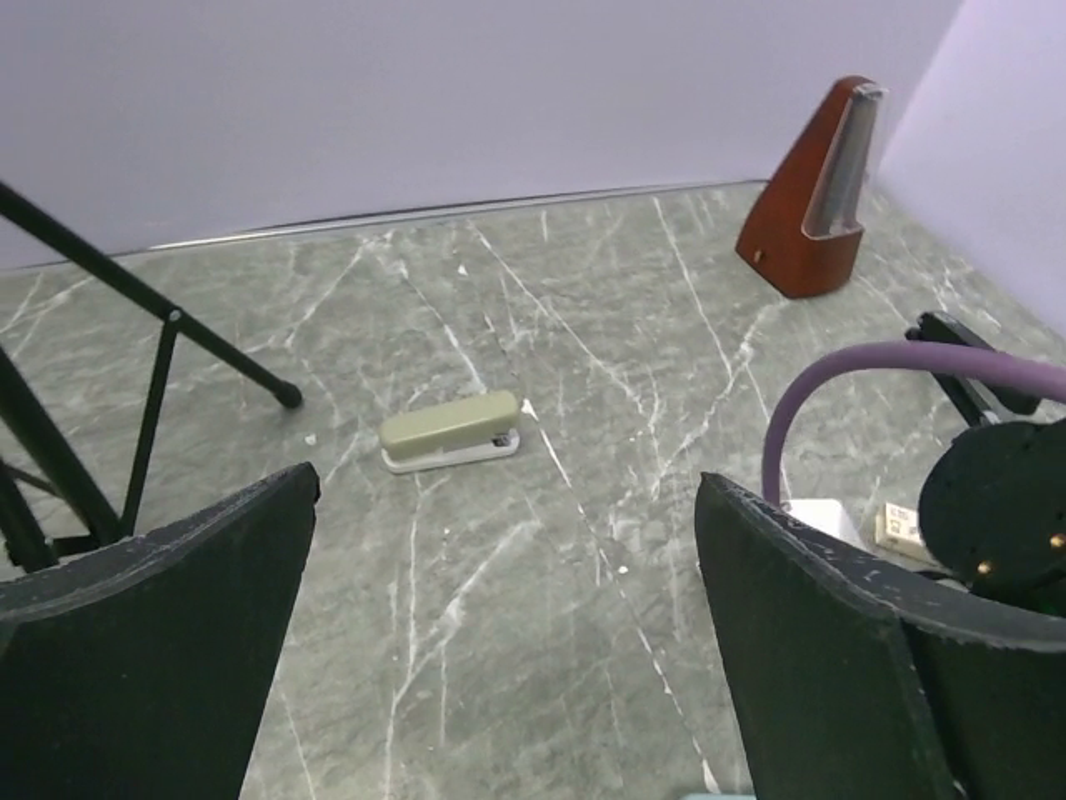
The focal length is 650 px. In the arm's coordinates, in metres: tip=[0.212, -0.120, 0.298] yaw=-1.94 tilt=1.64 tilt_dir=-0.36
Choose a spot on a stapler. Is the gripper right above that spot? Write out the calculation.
Stapler: pixel (472, 429)
Spot straight below the gripper: (458, 793)
Error right in the picture ≈ -0.012 m (as if seen from straight overhead; perspective puts the point's pixel right of the landing spot)
Error up in the picture ≈ 0.228 m
Picture right, in the arm's axes = (cos(yaw), sin(yaw)) = (cos(-1.94), sin(-1.94)) = (-0.361, -0.933)
Picture up, in the arm's axes = (-sin(yaw), cos(yaw)) = (0.933, -0.361)
Move = error right × picture right + error up × picture up = -0.012 × (-0.361, -0.933) + 0.228 × (0.933, -0.361) = (0.217, -0.071) m
Target = tip + move = (0.212, -0.120) + (0.217, -0.071) = (0.429, -0.191) m
Distance to move = √(0.217² + (-0.071)²) = 0.228 m
Lined up (within 0.02 m)? 0.228 ≥ 0.02, so no
